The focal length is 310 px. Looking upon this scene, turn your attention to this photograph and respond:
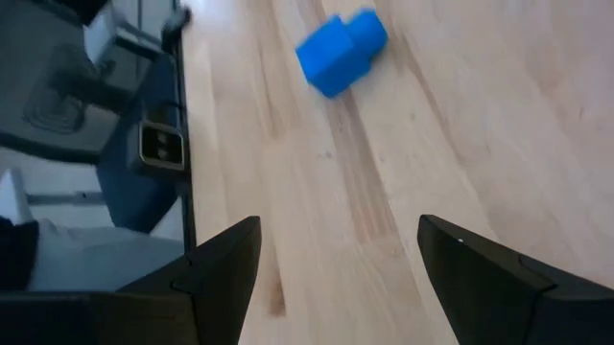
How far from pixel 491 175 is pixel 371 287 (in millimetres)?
90

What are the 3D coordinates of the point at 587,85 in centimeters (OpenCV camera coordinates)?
(13.1, -4.2, 14.4)

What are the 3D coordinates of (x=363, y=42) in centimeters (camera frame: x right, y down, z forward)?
(3.5, -8.5, 19.8)

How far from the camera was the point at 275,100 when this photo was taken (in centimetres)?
26.4

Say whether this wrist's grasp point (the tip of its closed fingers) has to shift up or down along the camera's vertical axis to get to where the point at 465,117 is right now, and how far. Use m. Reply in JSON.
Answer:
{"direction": "up", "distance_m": 0.051}

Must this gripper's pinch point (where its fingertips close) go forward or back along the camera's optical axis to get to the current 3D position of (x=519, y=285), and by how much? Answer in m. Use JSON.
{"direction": "back", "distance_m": 0.049}

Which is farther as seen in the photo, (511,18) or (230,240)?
(511,18)

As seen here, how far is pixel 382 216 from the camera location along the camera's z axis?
188 mm

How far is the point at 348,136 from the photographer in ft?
0.70

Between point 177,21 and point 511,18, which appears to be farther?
point 177,21

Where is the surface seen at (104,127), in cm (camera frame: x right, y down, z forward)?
(-74.3, -17.3, 111.9)

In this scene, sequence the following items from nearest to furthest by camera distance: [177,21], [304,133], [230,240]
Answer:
[230,240]
[304,133]
[177,21]

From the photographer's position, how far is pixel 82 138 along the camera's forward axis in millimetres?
1078

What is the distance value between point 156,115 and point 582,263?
34.3 cm

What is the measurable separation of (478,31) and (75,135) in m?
1.26

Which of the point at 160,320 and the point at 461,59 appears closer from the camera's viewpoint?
the point at 160,320

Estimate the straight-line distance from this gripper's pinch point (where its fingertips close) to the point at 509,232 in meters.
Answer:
0.10

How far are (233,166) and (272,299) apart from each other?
4.69 inches

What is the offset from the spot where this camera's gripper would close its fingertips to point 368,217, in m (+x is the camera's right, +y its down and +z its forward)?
(0.027, 0.007, 0.084)

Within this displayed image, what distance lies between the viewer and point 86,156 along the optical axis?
1.10 m

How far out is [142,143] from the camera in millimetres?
281

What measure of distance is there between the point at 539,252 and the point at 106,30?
802 millimetres

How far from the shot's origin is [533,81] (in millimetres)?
157

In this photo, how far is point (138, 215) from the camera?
0.92 meters

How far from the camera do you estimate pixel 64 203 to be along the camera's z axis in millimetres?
976

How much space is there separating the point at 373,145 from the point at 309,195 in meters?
0.06

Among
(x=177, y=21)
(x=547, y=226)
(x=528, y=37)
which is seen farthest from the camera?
(x=177, y=21)
